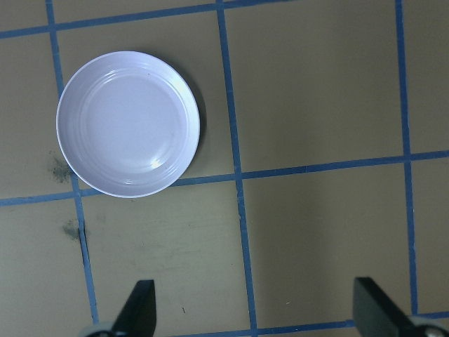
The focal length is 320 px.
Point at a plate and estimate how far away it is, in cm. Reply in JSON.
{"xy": [128, 119], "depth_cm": 46.8}
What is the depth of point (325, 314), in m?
0.49
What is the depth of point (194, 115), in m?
0.45
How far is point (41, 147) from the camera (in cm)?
47.9
